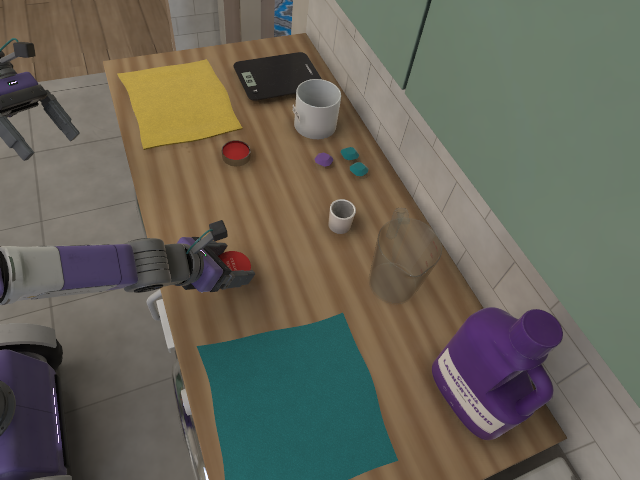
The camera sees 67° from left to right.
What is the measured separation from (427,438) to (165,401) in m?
1.147

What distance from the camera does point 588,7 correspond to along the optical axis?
0.263 m

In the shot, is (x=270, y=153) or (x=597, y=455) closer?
(x=597, y=455)

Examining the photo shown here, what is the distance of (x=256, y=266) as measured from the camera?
3.255 feet

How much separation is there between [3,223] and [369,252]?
176.0 centimetres

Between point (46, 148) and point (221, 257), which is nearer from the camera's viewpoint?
point (221, 257)

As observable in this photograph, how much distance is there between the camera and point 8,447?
123.1 centimetres

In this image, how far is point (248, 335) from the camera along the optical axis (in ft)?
2.964

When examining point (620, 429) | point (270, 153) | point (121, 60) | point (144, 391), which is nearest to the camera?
point (620, 429)

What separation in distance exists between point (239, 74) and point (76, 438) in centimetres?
128.1

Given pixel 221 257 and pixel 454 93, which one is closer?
pixel 454 93

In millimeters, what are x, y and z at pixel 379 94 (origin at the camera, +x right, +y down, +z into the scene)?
(144, -351, 1166)

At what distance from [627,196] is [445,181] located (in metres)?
0.742

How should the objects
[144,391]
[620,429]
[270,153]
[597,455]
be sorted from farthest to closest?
[144,391] → [270,153] → [597,455] → [620,429]

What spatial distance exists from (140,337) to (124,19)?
7.026ft

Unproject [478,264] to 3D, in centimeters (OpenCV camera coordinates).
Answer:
(31.8, 4.9, 96.9)

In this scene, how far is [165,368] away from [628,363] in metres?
1.685

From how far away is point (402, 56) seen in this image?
446 mm

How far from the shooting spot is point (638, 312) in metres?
0.283

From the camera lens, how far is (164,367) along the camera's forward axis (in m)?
1.757

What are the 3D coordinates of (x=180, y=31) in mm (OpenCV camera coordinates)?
(-747, -1116, 2584)

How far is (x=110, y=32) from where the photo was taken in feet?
9.450

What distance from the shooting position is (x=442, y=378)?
84.8 centimetres
